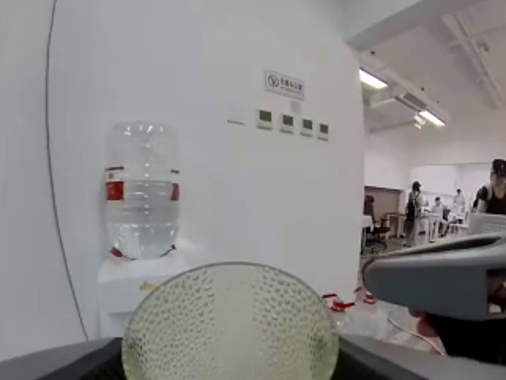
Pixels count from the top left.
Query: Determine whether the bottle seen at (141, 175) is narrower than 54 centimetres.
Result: yes
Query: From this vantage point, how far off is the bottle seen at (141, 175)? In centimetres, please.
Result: 69.1 centimetres from the camera.
